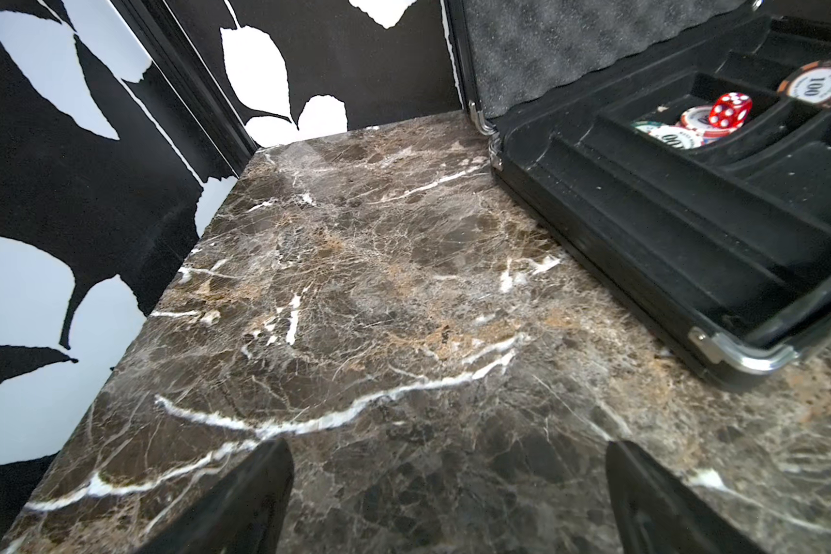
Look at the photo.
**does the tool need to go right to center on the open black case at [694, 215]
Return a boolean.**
true

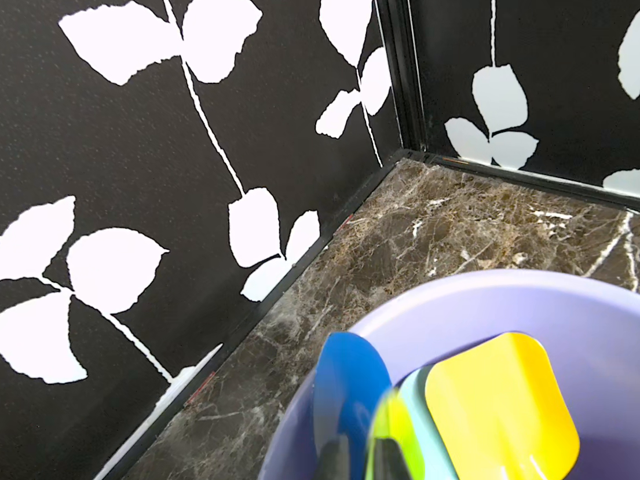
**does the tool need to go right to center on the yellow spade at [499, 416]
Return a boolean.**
true

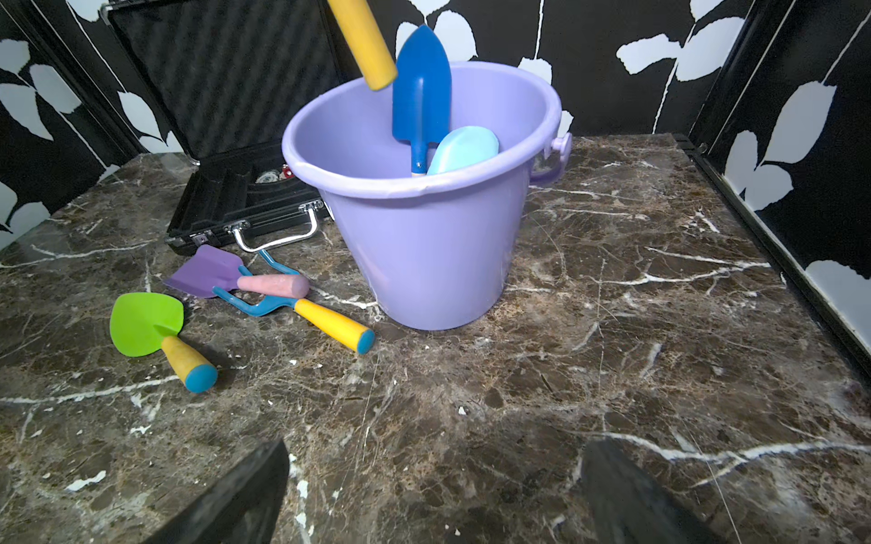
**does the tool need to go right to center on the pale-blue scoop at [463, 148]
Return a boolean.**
true

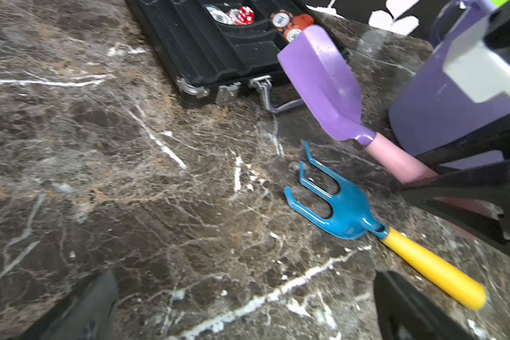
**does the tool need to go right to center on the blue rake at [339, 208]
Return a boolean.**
true

